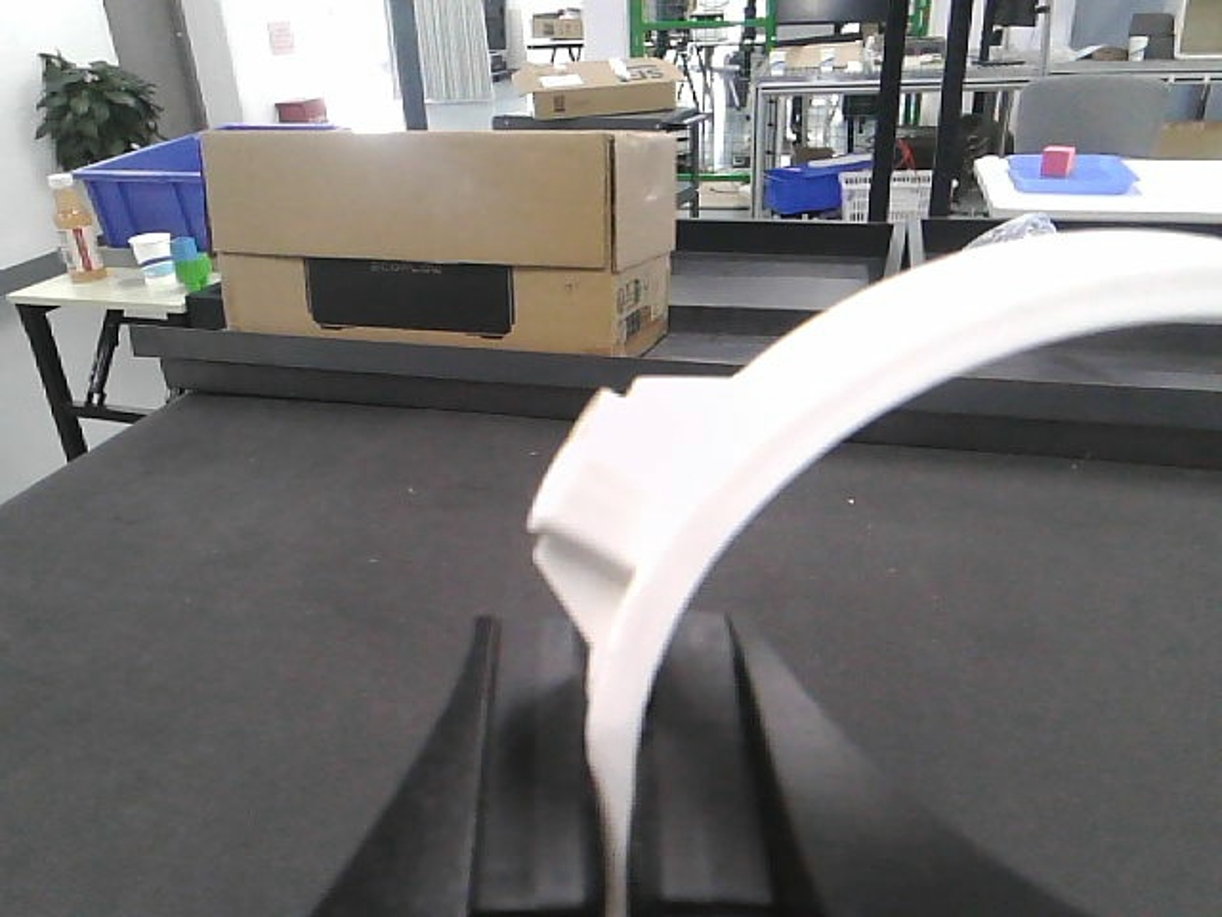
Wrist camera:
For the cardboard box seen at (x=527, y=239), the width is 0.21 m.
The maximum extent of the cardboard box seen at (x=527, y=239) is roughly 0.51 m.
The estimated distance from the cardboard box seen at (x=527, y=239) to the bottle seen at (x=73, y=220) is 1.11 m.
